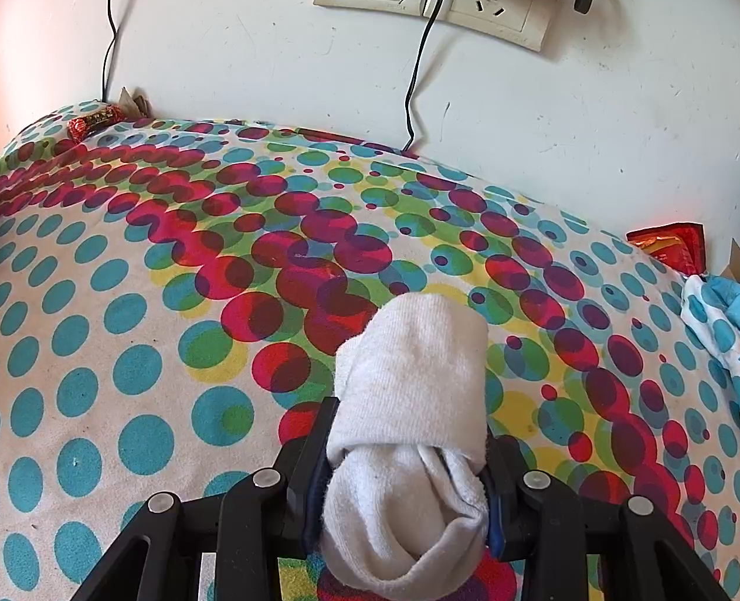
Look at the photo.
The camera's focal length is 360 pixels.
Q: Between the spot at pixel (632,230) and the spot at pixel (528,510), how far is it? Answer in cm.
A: 28.6
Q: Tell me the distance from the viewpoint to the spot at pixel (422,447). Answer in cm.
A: 7.5
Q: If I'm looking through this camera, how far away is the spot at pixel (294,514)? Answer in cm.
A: 6.7
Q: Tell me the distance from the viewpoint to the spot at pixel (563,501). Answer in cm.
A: 6.1
